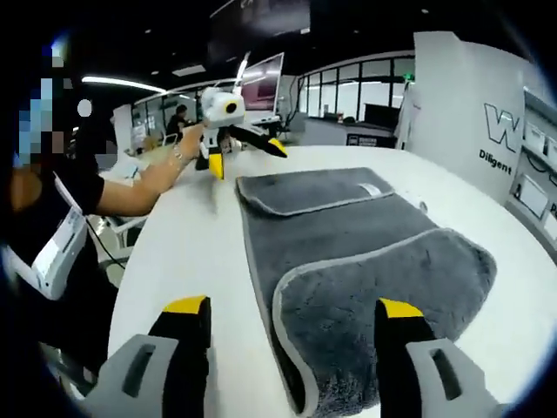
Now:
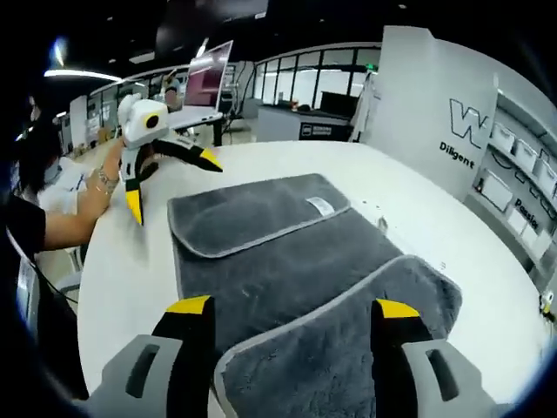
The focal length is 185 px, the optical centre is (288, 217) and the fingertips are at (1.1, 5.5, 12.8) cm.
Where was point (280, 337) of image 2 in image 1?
[337, 266]
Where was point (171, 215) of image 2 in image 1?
[241, 186]
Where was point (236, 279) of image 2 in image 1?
[297, 231]
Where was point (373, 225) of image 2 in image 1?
[415, 206]
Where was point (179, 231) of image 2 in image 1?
[249, 195]
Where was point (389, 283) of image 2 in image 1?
[429, 245]
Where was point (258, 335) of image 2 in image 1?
[319, 262]
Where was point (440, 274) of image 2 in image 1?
[475, 245]
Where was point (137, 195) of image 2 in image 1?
[219, 157]
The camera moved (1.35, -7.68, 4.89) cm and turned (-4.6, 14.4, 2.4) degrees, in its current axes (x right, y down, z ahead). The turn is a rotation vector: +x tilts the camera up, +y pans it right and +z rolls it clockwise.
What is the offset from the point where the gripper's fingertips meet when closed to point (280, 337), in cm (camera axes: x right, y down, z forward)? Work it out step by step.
In image 1: (337, 266)
Lens distortion: too large to triangulate
Depth by eye: about 15.6 cm
Right of the camera: about -0.8 cm
Down from the camera: about 12.0 cm
From the fingertips = (right, down, depth) - fingertips = (-0.8, 12.0, 15.6) - (1.1, 5.5, 12.8) = (-1.9, 6.5, 2.8) cm
Is that point where the fingertips would close? no
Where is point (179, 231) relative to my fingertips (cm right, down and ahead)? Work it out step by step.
In image 1: (249, 195)
Lens distortion: significant, but it mostly cancels in the depth
Corrected for the turn = (249, 195) rotated by (4.6, -14.4, -2.4) degrees = (194, 180)
Shift in y = 180 - 231 = -51 px
Pixels from centre = 180 - 217 = -37 px
Depth = (focal length * move down - pixels from centre * move ahead) / shift = (185 * (-7.68) - (-37) * 4.89) / (-51) = (-1420.8 - (-180.93)) / (-51) = -1239.87 / (-51) = 24.3 cm
Right of the camera: about -16.4 cm
Down from the camera: about 2.1 cm
From the fingertips = (right, down, depth) - fingertips = (-16.4, 2.1, 24.3) - (1.1, 5.5, 12.8) = (-17.5, -3.4, 11.5) cm
Is that point where the fingertips would close? no
